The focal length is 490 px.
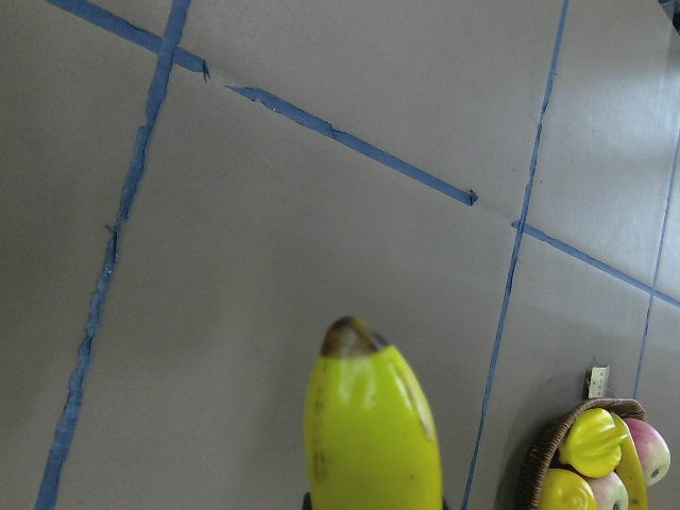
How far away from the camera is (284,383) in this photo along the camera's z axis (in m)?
0.361

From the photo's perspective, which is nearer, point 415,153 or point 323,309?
point 323,309

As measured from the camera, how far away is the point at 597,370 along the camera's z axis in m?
0.664

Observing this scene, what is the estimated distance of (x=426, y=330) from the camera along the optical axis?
45.5cm

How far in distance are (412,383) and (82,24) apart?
25.7 centimetres

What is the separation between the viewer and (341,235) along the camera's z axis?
384 mm

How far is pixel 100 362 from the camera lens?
0.923ft

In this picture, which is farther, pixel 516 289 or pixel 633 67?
pixel 633 67

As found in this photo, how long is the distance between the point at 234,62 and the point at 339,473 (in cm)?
27.1

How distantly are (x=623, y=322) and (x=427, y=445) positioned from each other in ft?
2.357

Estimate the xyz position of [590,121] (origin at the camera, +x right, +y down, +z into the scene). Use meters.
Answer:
(0.312, -0.170, 0.618)

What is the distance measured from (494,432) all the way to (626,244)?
0.367 metres

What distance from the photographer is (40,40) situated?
25.1cm

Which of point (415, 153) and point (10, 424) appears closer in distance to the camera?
point (10, 424)

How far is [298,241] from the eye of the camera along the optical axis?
359 millimetres

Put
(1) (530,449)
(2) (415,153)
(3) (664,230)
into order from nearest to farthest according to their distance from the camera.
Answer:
(2) (415,153)
(1) (530,449)
(3) (664,230)

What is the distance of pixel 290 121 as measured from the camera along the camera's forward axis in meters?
0.347

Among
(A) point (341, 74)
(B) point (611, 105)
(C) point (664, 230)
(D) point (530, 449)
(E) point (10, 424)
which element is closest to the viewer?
(E) point (10, 424)

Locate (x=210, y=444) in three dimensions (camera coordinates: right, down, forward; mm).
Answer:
(-86, 124, 329)

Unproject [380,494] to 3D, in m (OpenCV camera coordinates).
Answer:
(0.010, 0.059, 0.124)

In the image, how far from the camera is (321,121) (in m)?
0.364

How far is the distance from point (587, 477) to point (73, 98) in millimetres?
617

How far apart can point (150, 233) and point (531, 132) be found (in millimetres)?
420
